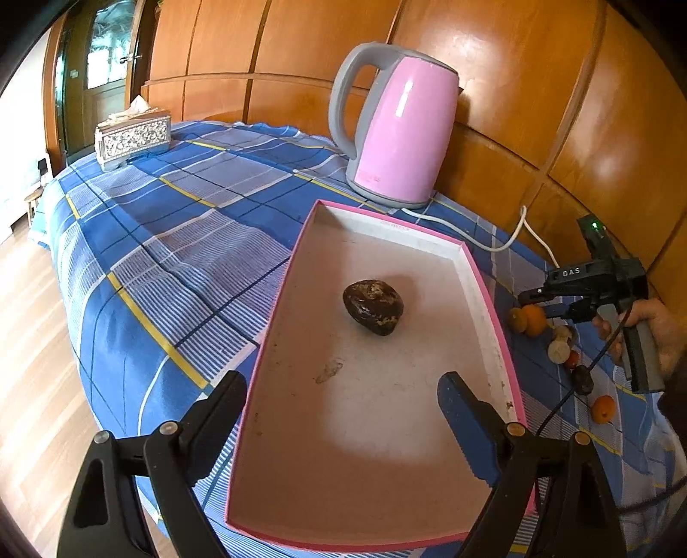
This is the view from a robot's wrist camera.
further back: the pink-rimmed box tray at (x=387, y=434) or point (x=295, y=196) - Point (x=295, y=196).
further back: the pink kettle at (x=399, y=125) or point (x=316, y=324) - The pink kettle at (x=399, y=125).
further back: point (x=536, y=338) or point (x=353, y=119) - Point (x=353, y=119).
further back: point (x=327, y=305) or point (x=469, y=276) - Point (x=469, y=276).
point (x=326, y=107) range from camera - 51 cm.
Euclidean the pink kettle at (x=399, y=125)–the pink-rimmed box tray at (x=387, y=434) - 36 cm.
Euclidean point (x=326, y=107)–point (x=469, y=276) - 53 cm.
